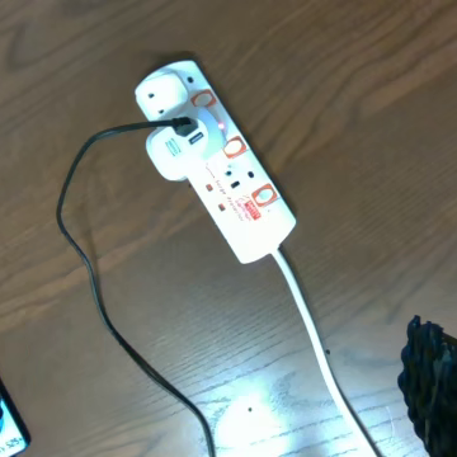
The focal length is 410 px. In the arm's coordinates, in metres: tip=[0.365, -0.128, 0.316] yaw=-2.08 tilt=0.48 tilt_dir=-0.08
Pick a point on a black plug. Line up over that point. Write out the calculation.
Black plug: at (188, 127)
Going straight down, the gripper lands at: (253, 263)
Gap right in the picture ≈ -0.054 m
Gap up in the picture ≈ 0.123 m
Picture right, in the arm's axes = (cos(yaw), sin(yaw)) = (cos(-2.08), sin(-2.08)) = (-0.487, -0.873)
Picture up, in the arm's axes = (-sin(yaw), cos(yaw)) = (0.873, -0.487)
Move = gap right * picture right + gap up * picture up = -0.054 * (-0.487, -0.873) + 0.123 * (0.873, -0.487) = (0.134, -0.013) m
Target = tip + move = (0.365, -0.128) + (0.134, -0.013) = (0.499, -0.141) m
Distance to move = sqrt(0.134^2 + (-0.013)^2) = 0.135 m
Lined up before the move (within 0.02 m)? 0.135 >= 0.02, so no
